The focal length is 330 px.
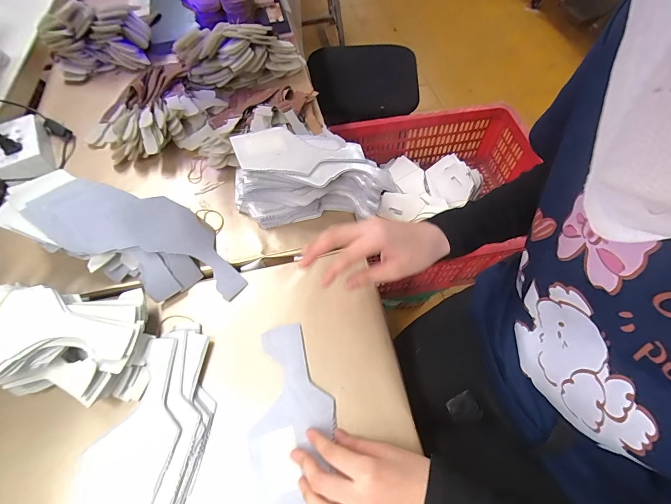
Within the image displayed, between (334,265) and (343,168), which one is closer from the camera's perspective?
(334,265)

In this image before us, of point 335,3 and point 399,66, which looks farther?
point 335,3

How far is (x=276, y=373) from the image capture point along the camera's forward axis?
37.9cm

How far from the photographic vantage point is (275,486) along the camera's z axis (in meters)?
0.325

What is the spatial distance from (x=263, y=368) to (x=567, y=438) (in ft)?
1.101

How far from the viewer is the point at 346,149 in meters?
0.481

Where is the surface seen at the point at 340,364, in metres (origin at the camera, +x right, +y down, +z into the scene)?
(0.005, 0.133, 0.388)

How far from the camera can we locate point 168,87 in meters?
0.569

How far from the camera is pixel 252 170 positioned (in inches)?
16.80

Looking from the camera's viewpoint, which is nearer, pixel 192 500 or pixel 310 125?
pixel 192 500

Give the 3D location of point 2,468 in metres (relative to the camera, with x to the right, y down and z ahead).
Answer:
(-0.343, 0.223, 0.340)

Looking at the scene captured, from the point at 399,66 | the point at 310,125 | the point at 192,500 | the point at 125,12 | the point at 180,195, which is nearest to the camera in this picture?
the point at 192,500

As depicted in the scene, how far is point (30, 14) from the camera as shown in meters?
0.786

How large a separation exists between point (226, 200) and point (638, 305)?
48.8 centimetres

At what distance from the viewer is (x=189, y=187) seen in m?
0.520

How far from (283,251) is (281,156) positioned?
130 mm

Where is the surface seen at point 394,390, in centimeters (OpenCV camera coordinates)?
(6.7, 15.8, 37.4)

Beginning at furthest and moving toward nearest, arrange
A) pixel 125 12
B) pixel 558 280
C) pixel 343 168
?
pixel 125 12
pixel 343 168
pixel 558 280

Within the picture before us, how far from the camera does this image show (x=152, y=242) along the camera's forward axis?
418 mm

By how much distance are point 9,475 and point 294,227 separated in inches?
16.01

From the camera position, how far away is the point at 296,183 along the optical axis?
44.3 cm

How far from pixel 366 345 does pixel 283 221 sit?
0.208m

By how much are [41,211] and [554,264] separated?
1.884ft
